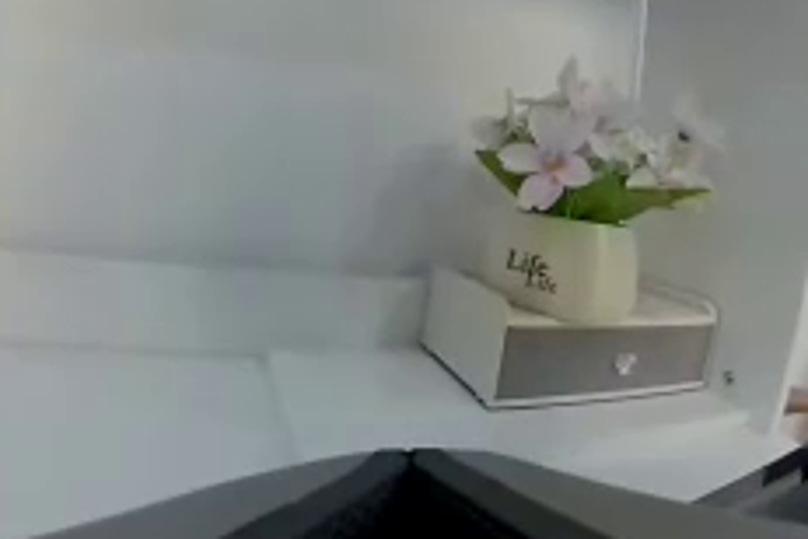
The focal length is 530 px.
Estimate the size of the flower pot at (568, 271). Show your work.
Physical span ≈ 12.3 cm
Opposite edges: (483, 256), (635, 281)
Apparent span = √((635 - 483)² + (281 - 256)²) = 154 px
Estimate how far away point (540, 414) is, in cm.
37.3
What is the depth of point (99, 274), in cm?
40.1
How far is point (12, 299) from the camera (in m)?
0.377
